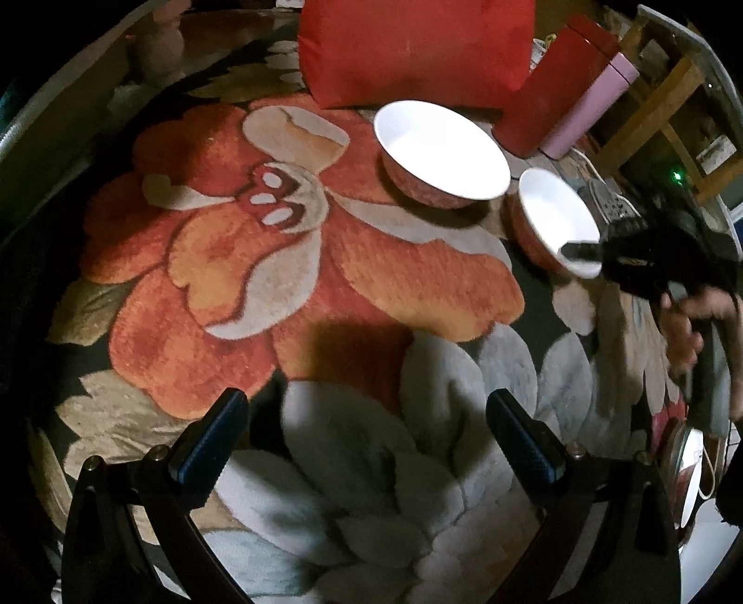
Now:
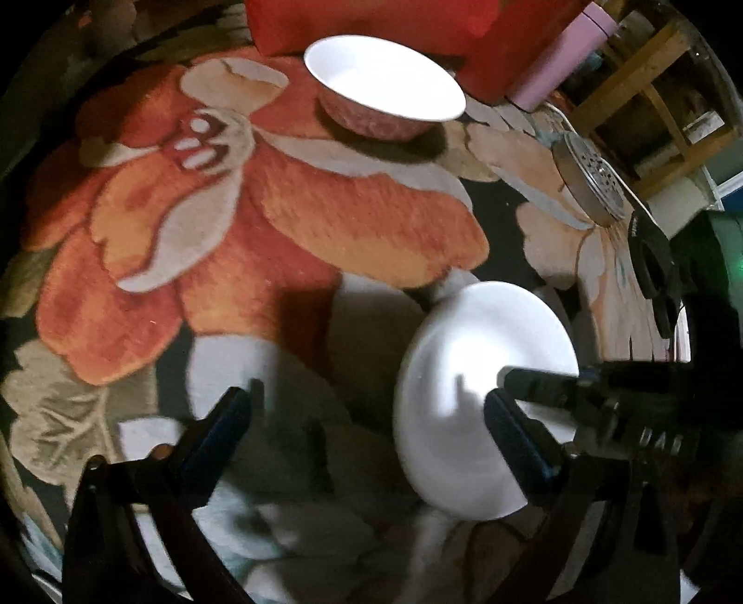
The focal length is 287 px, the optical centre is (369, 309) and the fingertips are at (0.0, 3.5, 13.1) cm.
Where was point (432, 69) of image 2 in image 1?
[480, 138]
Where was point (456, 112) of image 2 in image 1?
[504, 188]
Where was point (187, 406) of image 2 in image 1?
[282, 440]
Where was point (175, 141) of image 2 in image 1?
[250, 194]
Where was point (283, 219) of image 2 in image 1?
[361, 282]
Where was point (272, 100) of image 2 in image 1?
[337, 159]
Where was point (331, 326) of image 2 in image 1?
[402, 375]
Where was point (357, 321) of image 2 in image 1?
[422, 370]
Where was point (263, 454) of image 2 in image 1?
[344, 477]
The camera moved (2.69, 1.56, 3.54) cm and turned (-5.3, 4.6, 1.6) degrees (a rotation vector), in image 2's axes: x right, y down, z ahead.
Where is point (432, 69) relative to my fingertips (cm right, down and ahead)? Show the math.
Match in image 1: (480, 138)
Lens distortion: too large to triangulate
Depth by eye ≈ 16.0 cm
Right of the camera ≈ 4.8 cm
Down from the camera ≈ -18.6 cm
Offset = (right, down, depth) - fingertips = (4.8, -18.6, 16.0) - (0.0, 3.5, 13.1) = (4.8, -22.1, 2.9) cm
Between the fingers? no
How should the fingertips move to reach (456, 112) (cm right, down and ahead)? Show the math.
Match in image 1: (504, 188)
Lens distortion: too large to triangulate
Depth by eye ≈ 14.6 cm
Right of the camera ≈ 5.6 cm
Down from the camera ≈ -12.7 cm
Offset = (right, down, depth) - fingertips = (5.6, -12.7, 14.6) - (0.0, 3.5, 13.1) = (5.6, -16.2, 1.5) cm
Between the fingers? no
